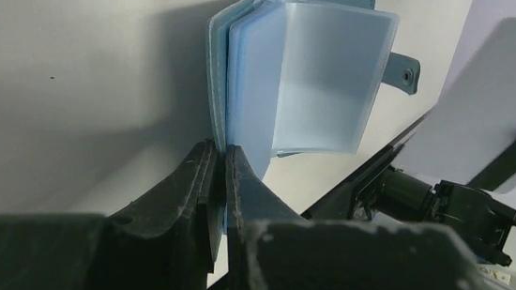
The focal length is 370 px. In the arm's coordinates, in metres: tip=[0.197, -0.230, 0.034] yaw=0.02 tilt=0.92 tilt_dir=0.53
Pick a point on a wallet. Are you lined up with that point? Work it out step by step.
Wallet: pixel (300, 58)
Spot straight below the gripper: (174, 123)
Error right in the image ~ 0.053 m
Error up in the image ~ 0.023 m
Image right, in the arm's axes = (cos(yaw), sin(yaw)) = (cos(0.02), sin(0.02)) = (1.000, 0.020)
Image up, in the arm's axes = (-sin(yaw), cos(yaw)) = (-0.020, 1.000)
Move = error right * image right + error up * image up = 0.053 * (1.000, 0.020) + 0.023 * (-0.020, 1.000) = (0.053, 0.024) m
Goal = tip + move = (0.197, -0.230) + (0.053, 0.024) = (0.250, -0.206) m
Length of the move = sqrt(0.053**2 + 0.024**2) = 0.058 m
Lined up (within 0.02 m)? 0.058 >= 0.02, so no
